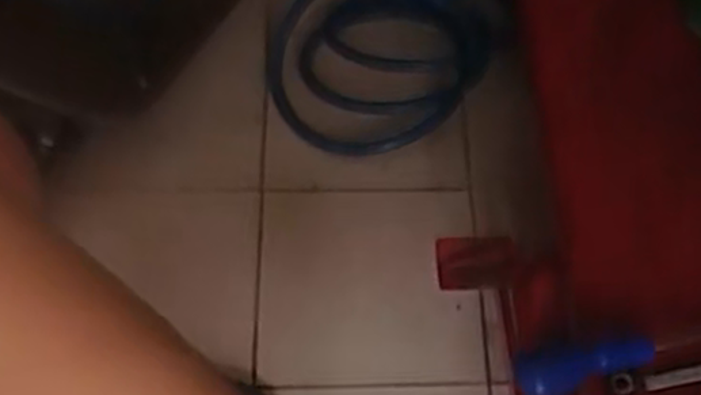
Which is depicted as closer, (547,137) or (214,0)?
(547,137)

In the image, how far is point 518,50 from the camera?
881 millimetres

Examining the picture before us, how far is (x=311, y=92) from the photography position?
0.934 meters

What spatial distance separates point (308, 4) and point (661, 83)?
0.354 metres

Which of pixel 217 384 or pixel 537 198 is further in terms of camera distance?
pixel 537 198

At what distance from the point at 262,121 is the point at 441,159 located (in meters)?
0.174

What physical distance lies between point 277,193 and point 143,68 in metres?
0.171

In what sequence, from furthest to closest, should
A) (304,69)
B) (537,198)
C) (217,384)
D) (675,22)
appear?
1. (304,69)
2. (537,198)
3. (675,22)
4. (217,384)

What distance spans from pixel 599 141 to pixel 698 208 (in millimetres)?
110

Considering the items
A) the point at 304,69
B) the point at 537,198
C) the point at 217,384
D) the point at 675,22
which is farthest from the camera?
the point at 304,69

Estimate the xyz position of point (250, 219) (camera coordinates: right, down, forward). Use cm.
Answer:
(-9.1, 2.0, 89.7)

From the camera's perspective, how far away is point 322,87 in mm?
932

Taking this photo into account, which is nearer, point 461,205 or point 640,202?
point 640,202

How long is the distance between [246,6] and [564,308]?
18.26 inches

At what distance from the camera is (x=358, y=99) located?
91.6cm

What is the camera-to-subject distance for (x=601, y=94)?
0.811m

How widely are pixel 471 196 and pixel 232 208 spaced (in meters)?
0.218

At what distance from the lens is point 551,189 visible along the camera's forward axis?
32.71 inches

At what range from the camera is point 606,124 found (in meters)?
0.801

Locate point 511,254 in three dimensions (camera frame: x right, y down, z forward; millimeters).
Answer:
(122, 43, 733)

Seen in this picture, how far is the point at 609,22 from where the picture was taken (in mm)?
809

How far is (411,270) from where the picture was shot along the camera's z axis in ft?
2.831

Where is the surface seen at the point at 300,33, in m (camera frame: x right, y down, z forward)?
(-0.049, -0.161, 0.966)
